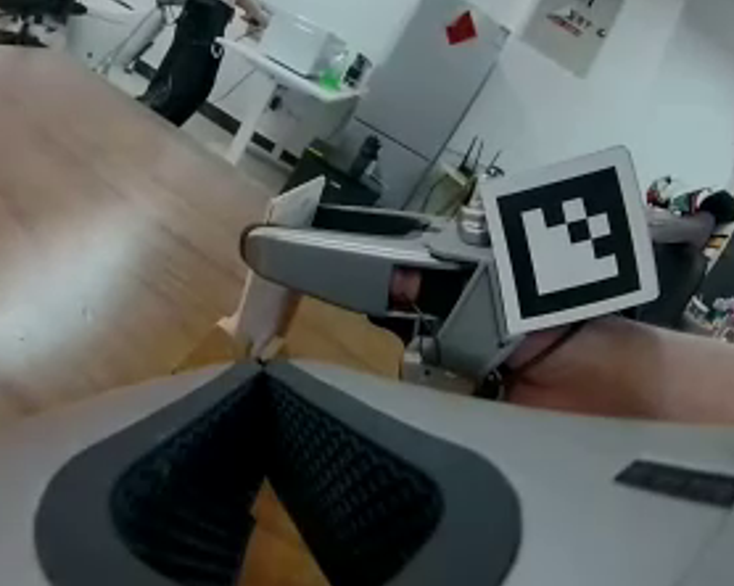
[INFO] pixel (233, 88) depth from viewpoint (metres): 2.48
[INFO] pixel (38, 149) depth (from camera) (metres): 0.30
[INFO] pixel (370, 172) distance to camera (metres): 1.92
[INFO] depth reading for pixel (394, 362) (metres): 0.42
